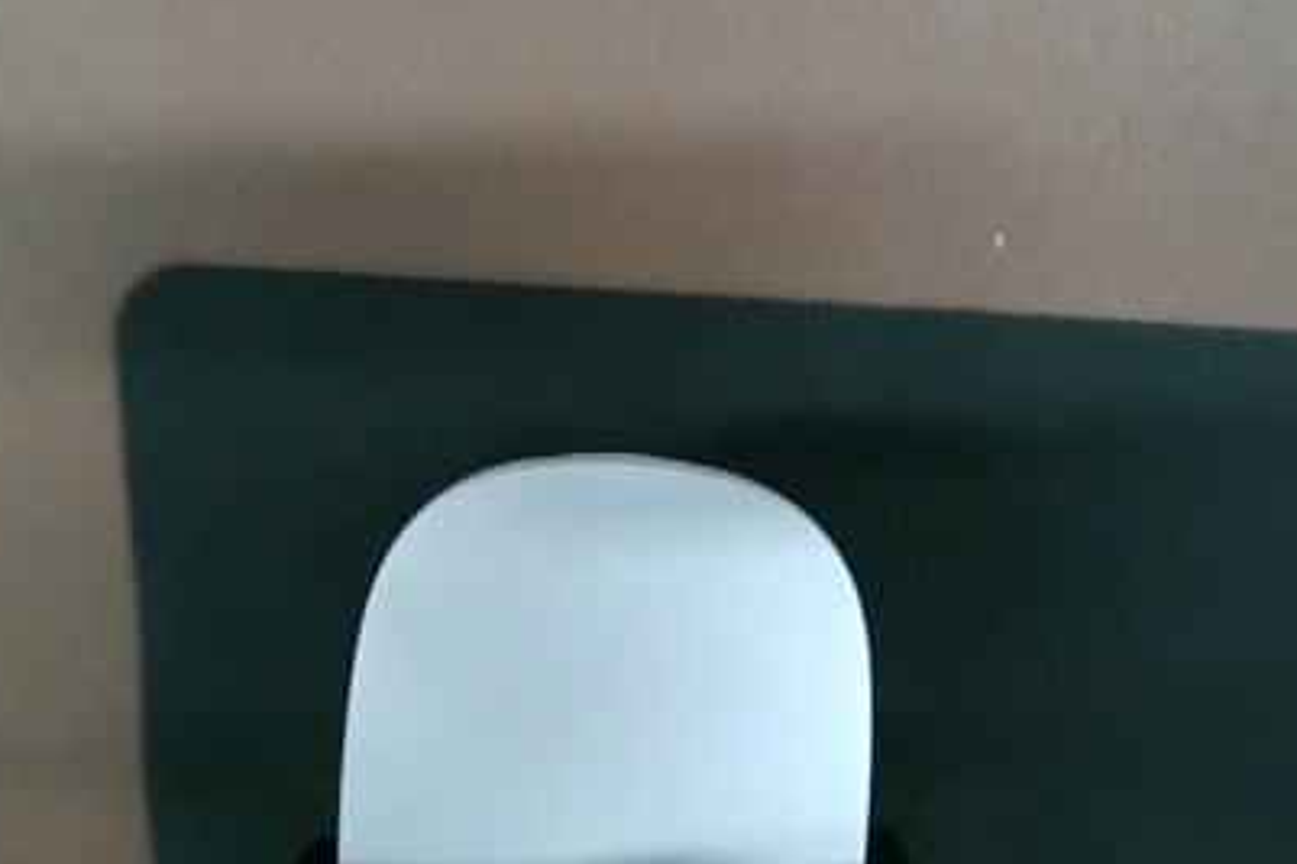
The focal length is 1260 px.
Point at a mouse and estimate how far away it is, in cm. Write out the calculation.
Pixel: (606, 765)
Edge pixels: (337, 815), (868, 815)
Apparent size = 868 - 337 = 531 px
True size ~ 6.0 cm
Depth = focal length * true size / apparent size = 1260 * 6.0 / 531 = 14.2 cm
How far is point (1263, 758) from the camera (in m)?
0.181
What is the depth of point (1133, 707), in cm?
18.0
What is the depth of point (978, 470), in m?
0.173
